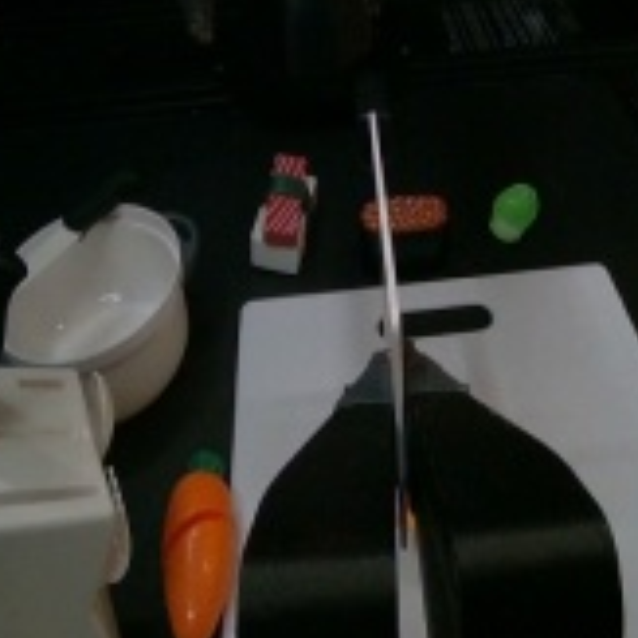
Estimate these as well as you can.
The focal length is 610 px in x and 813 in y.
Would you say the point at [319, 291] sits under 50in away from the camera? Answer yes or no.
Yes.
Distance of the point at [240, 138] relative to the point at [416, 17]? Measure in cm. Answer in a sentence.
Measured point to point, the point at [416, 17] and the point at [240, 138] are 32.1cm apart.
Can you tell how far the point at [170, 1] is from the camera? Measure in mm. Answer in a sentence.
The distance between the lens and the point at [170, 1] is 839mm.
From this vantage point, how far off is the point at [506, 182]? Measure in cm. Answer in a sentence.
The point at [506, 182] is at a depth of 59.2cm.
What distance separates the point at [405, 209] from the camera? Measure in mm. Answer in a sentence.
The range from the camera to the point at [405, 209] is 516mm.
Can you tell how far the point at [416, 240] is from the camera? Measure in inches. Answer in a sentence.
Looking through the camera, the point at [416, 240] is about 19.9in away.
